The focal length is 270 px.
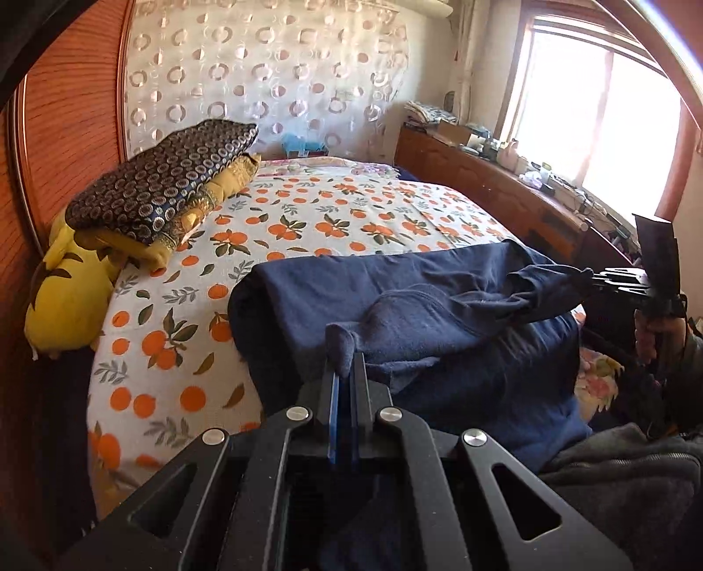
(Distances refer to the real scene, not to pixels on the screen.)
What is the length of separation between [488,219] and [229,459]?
2.026 ft

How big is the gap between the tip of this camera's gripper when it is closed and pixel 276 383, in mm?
60

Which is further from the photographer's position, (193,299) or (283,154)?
(283,154)

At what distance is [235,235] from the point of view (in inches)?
12.16

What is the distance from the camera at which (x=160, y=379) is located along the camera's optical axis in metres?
0.163

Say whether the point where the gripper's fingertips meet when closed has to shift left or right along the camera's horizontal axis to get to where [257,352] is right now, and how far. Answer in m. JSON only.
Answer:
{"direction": "left", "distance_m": 0.062}

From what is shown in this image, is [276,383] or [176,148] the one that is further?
[176,148]

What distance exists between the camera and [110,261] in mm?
241

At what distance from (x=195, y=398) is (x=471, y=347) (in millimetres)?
195

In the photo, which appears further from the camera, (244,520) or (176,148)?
(176,148)

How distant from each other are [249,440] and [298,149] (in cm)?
206.5

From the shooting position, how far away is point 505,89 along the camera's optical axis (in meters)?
1.326

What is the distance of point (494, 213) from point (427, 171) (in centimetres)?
68.4

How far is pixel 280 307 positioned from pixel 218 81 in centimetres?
204.0

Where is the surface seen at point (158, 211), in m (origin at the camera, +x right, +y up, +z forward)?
(-0.186, 0.086, 0.218)

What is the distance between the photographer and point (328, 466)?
64mm

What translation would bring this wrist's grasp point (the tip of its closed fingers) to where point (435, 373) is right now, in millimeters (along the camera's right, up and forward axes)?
(60, -16, 36)

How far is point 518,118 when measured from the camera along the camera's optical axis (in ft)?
4.573

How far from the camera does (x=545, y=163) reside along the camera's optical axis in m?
1.267

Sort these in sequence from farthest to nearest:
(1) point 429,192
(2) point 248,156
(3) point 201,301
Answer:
1. (1) point 429,192
2. (2) point 248,156
3. (3) point 201,301

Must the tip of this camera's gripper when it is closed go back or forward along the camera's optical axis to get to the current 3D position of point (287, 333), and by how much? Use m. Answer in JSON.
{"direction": "forward", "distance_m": 0.030}

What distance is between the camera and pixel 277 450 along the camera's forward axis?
0.060 m

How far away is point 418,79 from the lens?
5.570ft

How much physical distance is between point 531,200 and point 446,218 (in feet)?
3.751

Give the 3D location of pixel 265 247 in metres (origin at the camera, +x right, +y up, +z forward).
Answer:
(-0.091, 0.057, 0.301)

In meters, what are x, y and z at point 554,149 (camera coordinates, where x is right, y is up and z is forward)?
(1.439, 1.005, 1.245)

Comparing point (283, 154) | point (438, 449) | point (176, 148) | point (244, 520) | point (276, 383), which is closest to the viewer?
point (244, 520)
